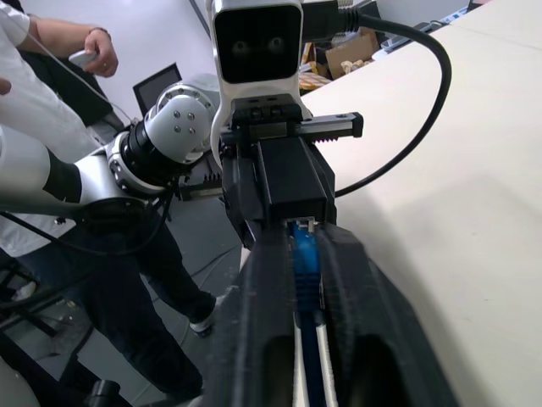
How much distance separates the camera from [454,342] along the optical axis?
0.193 m

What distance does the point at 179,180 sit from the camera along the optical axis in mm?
331

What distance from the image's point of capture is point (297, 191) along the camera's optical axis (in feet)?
0.384

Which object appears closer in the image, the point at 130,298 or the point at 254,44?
the point at 254,44

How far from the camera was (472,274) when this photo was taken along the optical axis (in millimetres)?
218

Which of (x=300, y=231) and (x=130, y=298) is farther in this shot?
(x=130, y=298)

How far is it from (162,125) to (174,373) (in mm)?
890

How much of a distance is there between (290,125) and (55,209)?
25.3 centimetres

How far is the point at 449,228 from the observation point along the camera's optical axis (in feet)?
0.831

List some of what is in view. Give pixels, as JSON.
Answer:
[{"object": "blue ethernet cable", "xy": [303, 260]}]

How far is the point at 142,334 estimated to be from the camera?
867mm

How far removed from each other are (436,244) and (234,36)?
0.202 m

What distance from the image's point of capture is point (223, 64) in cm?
16.1

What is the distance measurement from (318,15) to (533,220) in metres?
0.201

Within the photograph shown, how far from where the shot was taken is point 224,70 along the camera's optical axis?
0.164 meters

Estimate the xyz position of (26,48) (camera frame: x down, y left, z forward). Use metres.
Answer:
(-0.391, 0.606, 0.832)

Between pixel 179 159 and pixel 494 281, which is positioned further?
pixel 179 159

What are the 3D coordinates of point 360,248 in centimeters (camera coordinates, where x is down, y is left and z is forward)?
(1.0, -2.2, 7.8)
